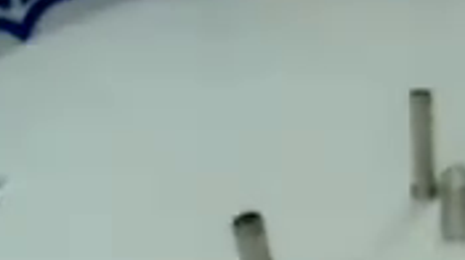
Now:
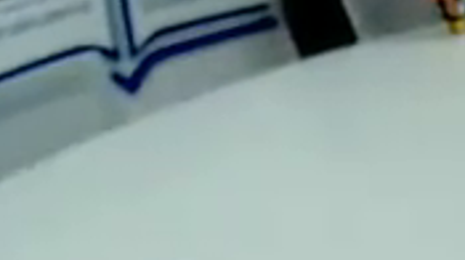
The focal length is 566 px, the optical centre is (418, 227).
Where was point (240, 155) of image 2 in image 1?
[91, 68]
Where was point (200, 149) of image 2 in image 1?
[57, 69]
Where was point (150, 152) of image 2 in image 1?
[12, 77]
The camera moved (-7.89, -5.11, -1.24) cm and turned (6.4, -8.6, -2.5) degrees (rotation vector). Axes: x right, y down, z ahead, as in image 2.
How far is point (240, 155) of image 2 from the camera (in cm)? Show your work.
In image 1: (91, 68)
Lens distortion: too large to triangulate
Depth ≈ 68.0 cm
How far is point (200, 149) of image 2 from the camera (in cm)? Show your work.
In image 1: (57, 69)
Lens distortion: too large to triangulate
Depth ≈ 72.1 cm
